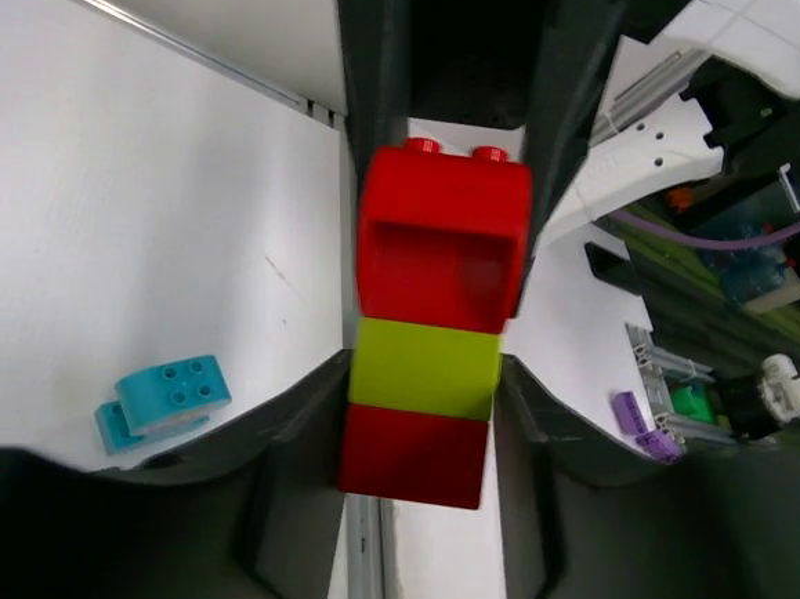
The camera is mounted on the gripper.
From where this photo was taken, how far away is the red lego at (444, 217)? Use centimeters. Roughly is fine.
approximately 10 centimeters
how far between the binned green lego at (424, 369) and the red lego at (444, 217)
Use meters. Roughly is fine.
approximately 0.03 meters
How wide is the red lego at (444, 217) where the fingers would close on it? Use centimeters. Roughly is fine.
approximately 3 centimeters
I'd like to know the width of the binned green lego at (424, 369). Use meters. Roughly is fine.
approximately 0.02 meters
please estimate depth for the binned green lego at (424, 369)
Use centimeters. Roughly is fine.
approximately 12 centimeters
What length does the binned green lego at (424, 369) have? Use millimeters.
approximately 32 millimeters
